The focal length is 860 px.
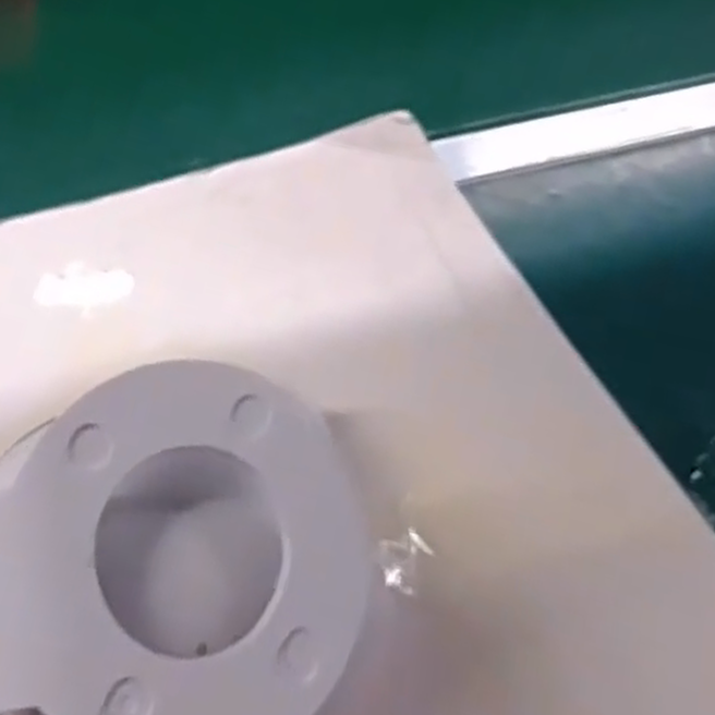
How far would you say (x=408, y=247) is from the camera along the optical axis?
18.32 inches

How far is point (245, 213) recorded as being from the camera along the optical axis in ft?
1.560

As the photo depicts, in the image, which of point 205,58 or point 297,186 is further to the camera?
point 205,58

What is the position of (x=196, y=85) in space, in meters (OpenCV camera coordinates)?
(-0.188, -0.316, 0.940)

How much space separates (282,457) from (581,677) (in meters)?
0.171

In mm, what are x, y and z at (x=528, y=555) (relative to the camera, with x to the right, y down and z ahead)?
(64, 74, 369)

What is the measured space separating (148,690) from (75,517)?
4.2cm

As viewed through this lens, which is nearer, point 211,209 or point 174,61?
point 211,209

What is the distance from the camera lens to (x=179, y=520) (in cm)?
23.6

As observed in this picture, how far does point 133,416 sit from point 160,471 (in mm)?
19

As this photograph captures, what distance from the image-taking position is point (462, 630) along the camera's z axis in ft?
1.142

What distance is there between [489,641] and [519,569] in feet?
0.101

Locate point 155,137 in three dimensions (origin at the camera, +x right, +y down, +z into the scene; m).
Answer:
(-0.244, -0.264, 0.977)

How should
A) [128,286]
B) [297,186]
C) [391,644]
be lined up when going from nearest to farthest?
[391,644]
[128,286]
[297,186]

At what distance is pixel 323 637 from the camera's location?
0.760 feet

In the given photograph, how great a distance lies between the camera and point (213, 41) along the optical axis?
0.879 m

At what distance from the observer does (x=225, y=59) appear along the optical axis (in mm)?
893

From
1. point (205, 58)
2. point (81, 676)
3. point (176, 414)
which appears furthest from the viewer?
point (205, 58)

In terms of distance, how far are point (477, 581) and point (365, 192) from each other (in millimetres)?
221

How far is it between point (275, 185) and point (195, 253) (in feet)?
0.217

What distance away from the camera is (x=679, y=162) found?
0.582m

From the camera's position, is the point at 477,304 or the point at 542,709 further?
the point at 477,304

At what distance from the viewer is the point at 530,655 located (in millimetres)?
349
